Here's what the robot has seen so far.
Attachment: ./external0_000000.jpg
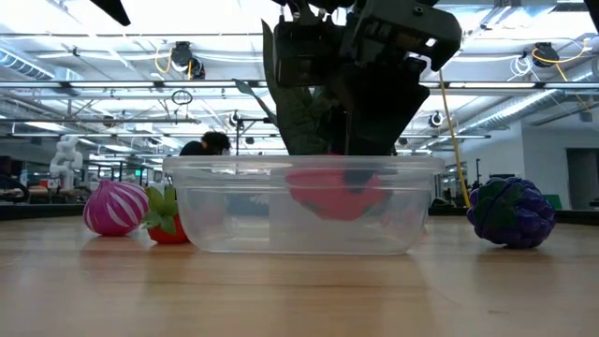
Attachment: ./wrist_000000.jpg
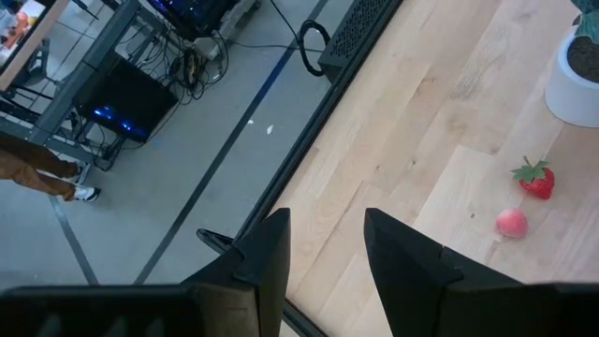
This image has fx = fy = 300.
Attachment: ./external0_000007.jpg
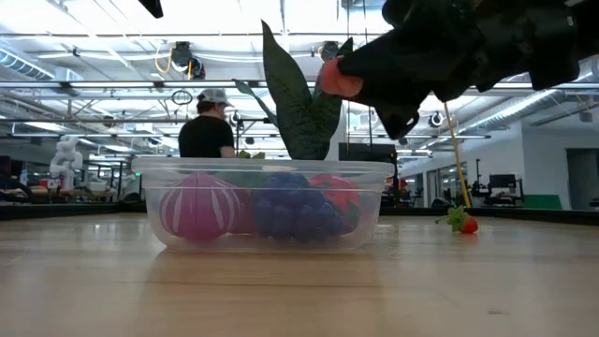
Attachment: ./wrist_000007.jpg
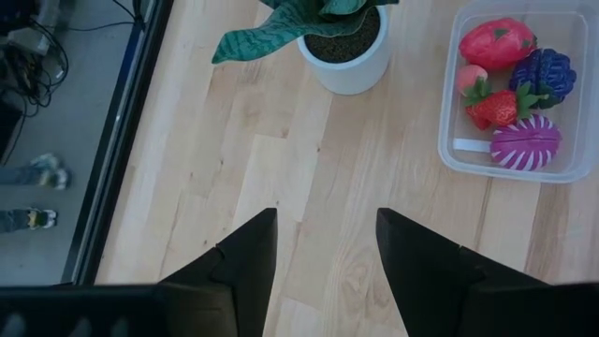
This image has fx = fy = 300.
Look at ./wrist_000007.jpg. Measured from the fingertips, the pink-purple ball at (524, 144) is 26.1 cm away.
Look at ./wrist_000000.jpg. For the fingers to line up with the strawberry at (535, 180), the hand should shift 24.6 cm right.
